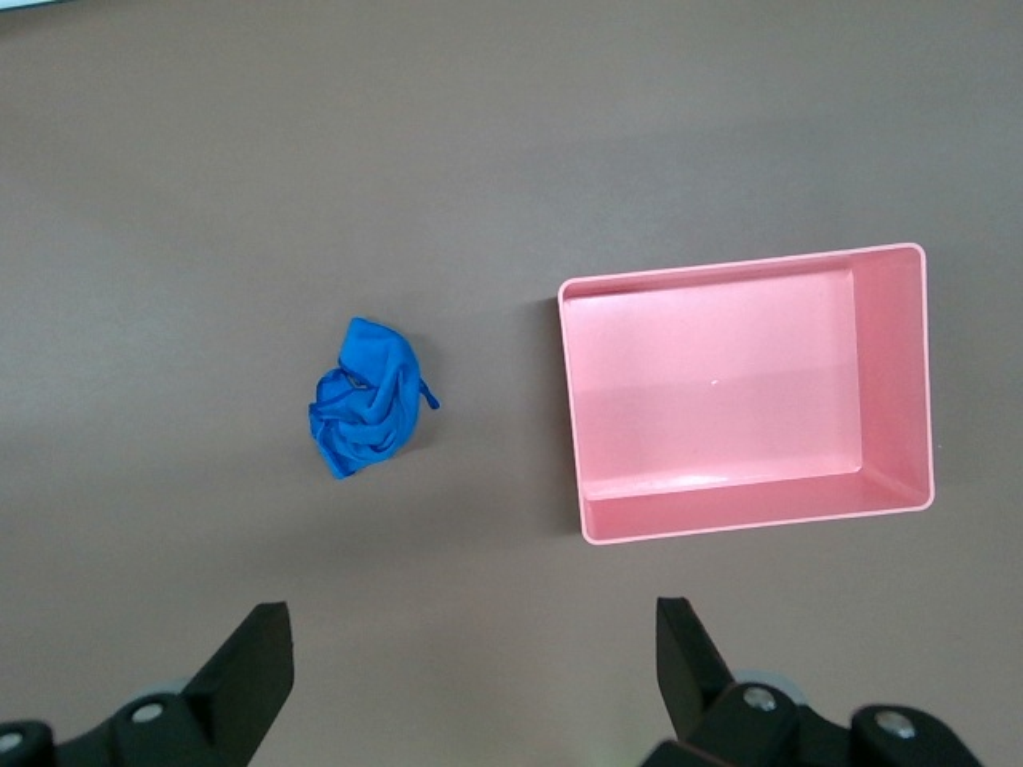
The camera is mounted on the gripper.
The estimated width of the cloth @ x=363, y=414 is 12cm.
Taking depth into account, the pink bin @ x=747, y=392 and the cloth @ x=363, y=414 are 39cm apart.
From the lens, the cloth @ x=363, y=414 is about 60cm away.
The pink bin @ x=747, y=392 has a depth from the camera of 64cm.
